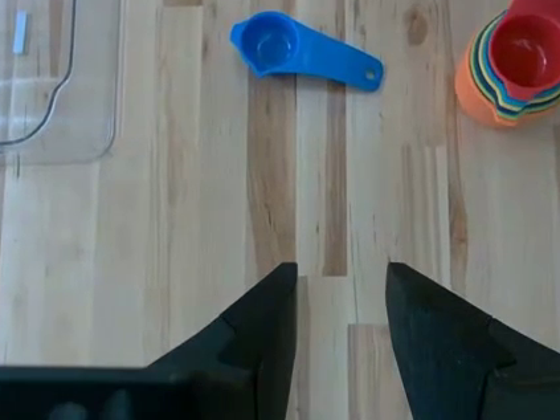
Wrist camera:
In three-dimensional space, how far apart are the spot at x=144, y=247 and the spot at x=146, y=306?
Answer:
5.2 cm.
In three-dimensional space, how far apart are the spot at x=264, y=196 and the spot at x=105, y=245?
Answer:
14.8 cm.
In three-dimensional space, how far apart are the spot at x=489, y=276 and the spot at x=526, y=138?
Answer:
12.6 cm.
Is it more than 20 cm from the camera to the spot at x=144, y=247?
Answer:
Yes.
Estimate depth: the spot at x=146, y=306.
Answer:
38.2 cm.
